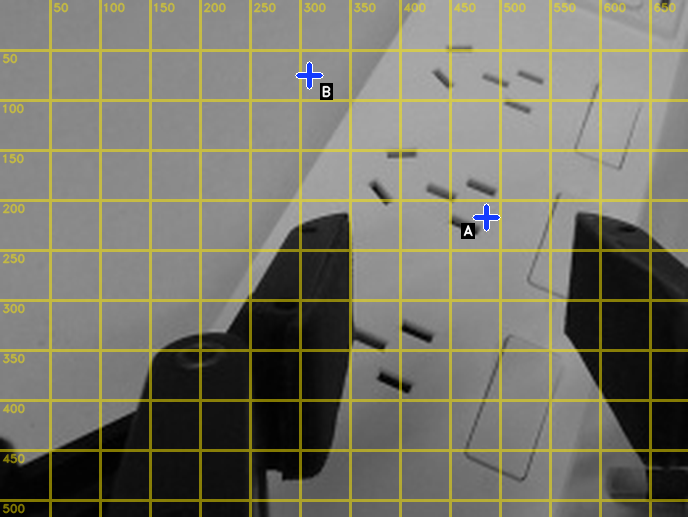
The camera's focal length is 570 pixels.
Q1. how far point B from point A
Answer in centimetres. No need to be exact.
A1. Just about 9 centimeters.

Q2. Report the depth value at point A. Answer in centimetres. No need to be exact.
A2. Around 14 centimeters.

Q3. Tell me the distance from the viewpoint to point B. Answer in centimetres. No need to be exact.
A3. 20 centimeters from the camera.

